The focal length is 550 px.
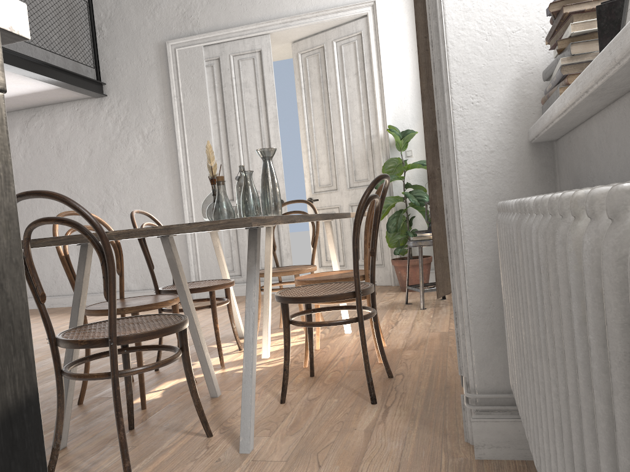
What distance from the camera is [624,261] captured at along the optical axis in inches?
14.8

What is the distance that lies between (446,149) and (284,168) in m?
46.6

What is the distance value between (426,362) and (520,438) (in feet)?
3.66

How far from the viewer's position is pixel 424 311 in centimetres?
406

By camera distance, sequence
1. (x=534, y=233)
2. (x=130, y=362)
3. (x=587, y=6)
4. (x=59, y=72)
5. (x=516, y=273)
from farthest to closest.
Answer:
(x=59, y=72) > (x=130, y=362) > (x=587, y=6) > (x=516, y=273) > (x=534, y=233)

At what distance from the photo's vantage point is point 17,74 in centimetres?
534

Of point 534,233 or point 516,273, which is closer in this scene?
point 534,233

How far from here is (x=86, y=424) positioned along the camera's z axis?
2.27 m

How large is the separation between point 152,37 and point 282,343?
4384 millimetres

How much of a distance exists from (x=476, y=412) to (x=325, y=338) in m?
1.89

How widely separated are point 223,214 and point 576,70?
5.15ft

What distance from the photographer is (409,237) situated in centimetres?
524

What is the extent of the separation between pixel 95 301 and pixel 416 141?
4198 millimetres

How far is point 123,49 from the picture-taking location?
6319 millimetres

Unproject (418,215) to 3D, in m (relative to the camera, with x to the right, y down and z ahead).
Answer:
(1.06, -0.26, 5.59)

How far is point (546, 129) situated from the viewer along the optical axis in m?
1.28

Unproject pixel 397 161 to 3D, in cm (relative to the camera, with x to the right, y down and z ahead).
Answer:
(80, -78, 535)

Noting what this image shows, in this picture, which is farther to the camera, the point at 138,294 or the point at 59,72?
the point at 138,294

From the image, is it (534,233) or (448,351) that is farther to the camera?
(448,351)

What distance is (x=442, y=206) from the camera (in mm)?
2207

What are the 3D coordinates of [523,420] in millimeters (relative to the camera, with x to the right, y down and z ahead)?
(456, 393, 1194)

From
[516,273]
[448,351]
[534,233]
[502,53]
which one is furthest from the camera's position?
[448,351]

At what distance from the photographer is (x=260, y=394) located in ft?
8.03
